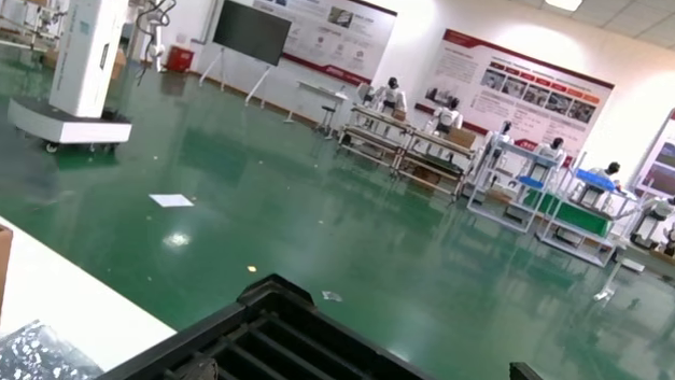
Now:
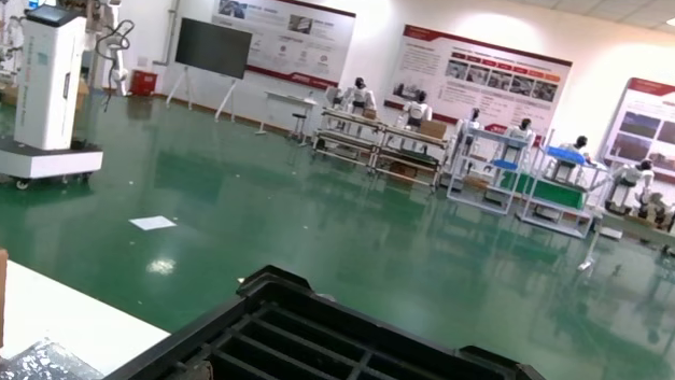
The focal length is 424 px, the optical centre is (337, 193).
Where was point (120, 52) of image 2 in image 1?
[159, 28]
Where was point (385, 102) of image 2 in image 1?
[416, 105]
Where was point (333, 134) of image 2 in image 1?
[360, 131]
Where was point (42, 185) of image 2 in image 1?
[70, 151]
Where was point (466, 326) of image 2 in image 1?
[470, 343]
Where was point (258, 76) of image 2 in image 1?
[293, 65]
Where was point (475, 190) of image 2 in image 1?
[496, 204]
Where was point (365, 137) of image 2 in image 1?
[392, 137]
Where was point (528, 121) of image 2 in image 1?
[560, 140]
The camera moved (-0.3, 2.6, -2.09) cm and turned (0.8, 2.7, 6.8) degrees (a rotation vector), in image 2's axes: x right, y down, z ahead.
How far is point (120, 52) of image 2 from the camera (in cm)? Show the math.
Match in image 1: (159, 28)
Lens distortion: small
Corrected for the turn = (159, 28) rotated by (-0.8, -2.7, -6.8) degrees = (118, 55)
Parallax in y = 55 - 52 = 3 px, too small to triangulate
Depth ≈ 303.4 cm
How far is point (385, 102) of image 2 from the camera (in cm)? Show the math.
Match in image 1: (416, 105)
Lens distortion: small
Corrected for the turn = (416, 105) rotated by (-0.8, -2.7, -6.8) degrees = (385, 104)
Parallax in y = 104 - 102 = 2 px, too small to triangulate
Depth ≈ 720.5 cm
